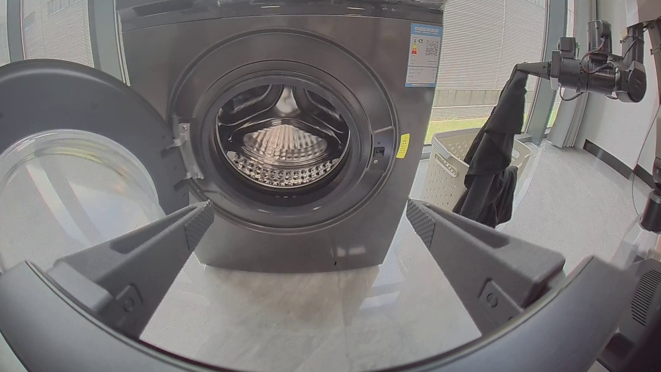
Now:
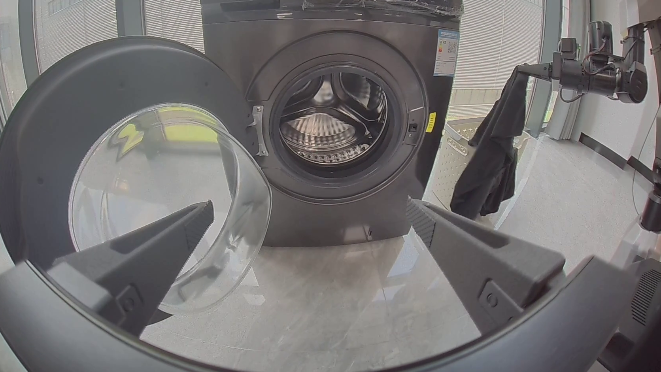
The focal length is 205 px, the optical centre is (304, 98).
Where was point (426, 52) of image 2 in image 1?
[395, 55]
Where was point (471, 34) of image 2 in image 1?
[469, 35]
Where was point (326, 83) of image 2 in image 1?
[287, 91]
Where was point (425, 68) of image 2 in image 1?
[393, 76]
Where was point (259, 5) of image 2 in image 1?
[174, 6]
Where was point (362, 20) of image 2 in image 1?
[303, 15]
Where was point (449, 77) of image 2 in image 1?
[428, 87]
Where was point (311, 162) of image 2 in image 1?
[262, 185]
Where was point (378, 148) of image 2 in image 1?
[339, 172]
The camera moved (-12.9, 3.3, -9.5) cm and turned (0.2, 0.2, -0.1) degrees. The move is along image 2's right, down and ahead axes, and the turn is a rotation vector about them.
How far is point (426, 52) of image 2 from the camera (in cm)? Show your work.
Same point in image 1: (395, 55)
Lens distortion: too large to triangulate
Estimated depth ≈ 42.3 cm
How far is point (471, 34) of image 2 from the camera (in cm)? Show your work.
Same point in image 1: (469, 35)
Lens distortion: too large to triangulate
Estimated depth ≈ 102.1 cm
